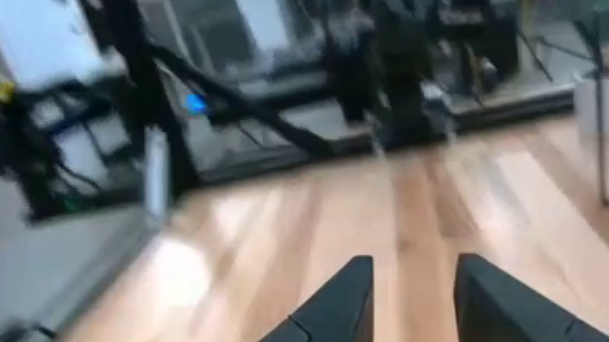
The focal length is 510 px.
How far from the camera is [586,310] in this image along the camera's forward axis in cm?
32.2

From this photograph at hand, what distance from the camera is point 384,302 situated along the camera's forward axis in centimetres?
40.1

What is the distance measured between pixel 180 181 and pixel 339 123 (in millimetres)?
467

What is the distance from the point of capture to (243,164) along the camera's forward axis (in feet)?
2.811

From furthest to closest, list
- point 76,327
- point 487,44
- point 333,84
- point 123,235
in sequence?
point 333,84 > point 123,235 > point 487,44 > point 76,327

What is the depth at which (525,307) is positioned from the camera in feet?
0.244

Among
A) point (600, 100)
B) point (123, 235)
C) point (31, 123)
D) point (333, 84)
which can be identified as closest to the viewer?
point (600, 100)

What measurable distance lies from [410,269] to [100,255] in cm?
43.5

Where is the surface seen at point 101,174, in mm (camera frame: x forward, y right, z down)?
(935, -351, 8)

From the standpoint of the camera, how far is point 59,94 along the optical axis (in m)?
0.880

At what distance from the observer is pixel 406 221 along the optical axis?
52.7 cm

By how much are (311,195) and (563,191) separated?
1.042 feet

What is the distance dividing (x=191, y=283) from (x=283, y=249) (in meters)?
0.099

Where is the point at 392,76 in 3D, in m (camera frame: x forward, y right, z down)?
(0.715, 0.127, -0.134)

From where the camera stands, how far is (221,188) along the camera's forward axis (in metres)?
0.818

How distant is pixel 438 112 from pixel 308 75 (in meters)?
0.566

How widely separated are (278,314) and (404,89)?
0.412 meters

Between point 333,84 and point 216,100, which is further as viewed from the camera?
point 333,84

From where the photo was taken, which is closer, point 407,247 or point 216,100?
point 407,247

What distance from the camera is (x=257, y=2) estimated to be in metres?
3.319

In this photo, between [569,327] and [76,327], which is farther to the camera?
[76,327]

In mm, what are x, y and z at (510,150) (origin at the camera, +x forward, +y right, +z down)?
(638, 271, -28)

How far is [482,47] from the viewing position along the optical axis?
568mm
